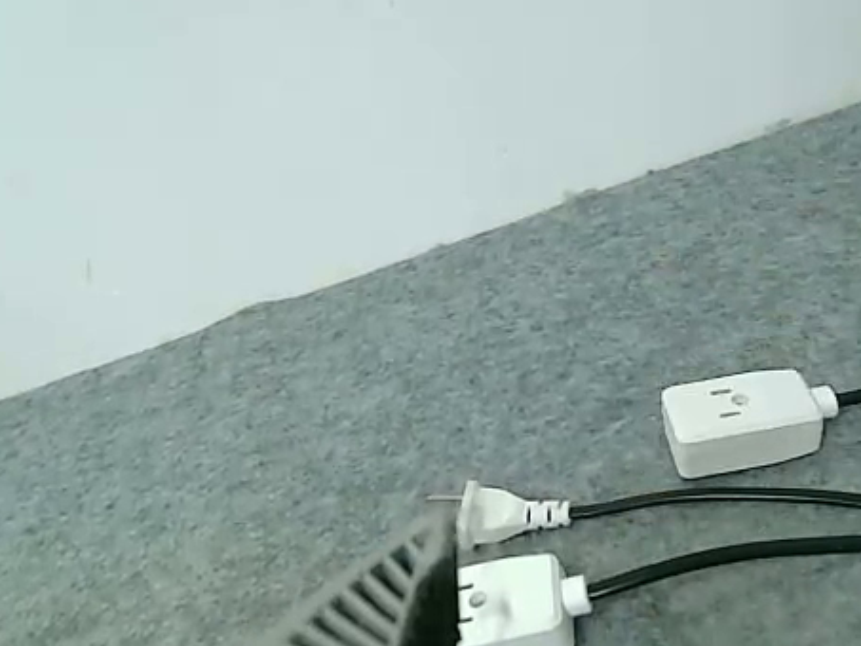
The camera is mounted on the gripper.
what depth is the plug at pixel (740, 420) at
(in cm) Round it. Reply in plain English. Looking through the camera, the plug at pixel (740, 420) is about 28cm away.
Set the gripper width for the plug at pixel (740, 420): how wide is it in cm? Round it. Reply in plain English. From the image, the width of the plug at pixel (740, 420) is estimated at 3cm.
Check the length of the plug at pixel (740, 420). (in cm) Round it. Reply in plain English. At its longest, the plug at pixel (740, 420) measures roughly 6cm.
